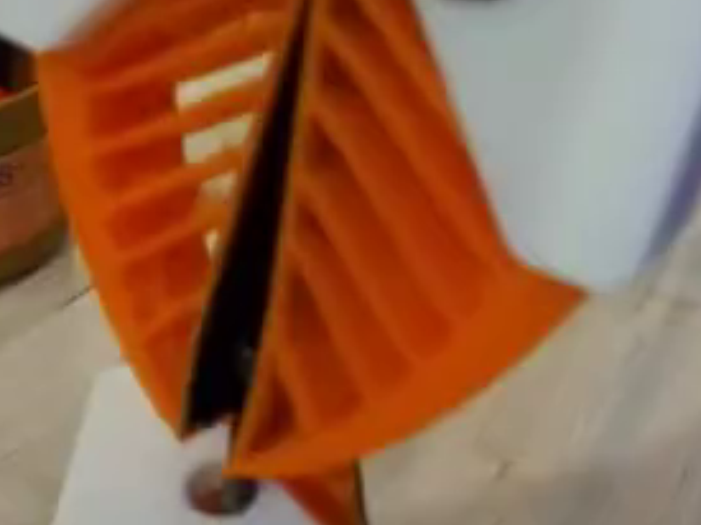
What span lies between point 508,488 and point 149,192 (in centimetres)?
26.6

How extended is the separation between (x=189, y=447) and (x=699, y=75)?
105mm

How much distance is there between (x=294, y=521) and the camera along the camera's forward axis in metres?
0.15

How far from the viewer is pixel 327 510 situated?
0.515 feet

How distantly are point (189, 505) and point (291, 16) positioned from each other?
8.2cm

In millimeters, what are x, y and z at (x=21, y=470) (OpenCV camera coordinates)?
(-125, 79, 351)

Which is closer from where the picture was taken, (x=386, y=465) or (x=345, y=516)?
(x=345, y=516)

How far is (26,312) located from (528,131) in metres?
0.37

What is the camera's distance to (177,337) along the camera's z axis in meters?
0.14

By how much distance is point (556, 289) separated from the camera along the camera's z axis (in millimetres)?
108

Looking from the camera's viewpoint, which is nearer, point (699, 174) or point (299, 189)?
point (699, 174)

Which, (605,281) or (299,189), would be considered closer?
(605,281)

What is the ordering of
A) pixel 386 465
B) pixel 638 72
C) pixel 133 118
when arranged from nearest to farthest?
pixel 638 72
pixel 133 118
pixel 386 465

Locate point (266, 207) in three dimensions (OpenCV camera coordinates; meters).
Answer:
(-0.012, -0.008, 0.133)

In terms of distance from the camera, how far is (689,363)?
1.450 ft

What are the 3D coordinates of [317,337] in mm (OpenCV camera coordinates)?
(-5, 11, 131)

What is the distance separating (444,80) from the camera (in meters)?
0.10

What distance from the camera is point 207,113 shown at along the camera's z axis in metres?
0.13

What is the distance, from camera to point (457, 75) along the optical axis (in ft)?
0.33

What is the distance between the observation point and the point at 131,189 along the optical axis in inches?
5.51

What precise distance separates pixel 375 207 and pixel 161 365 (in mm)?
48

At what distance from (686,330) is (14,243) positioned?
1.068ft

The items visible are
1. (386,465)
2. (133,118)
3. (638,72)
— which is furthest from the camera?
(386,465)
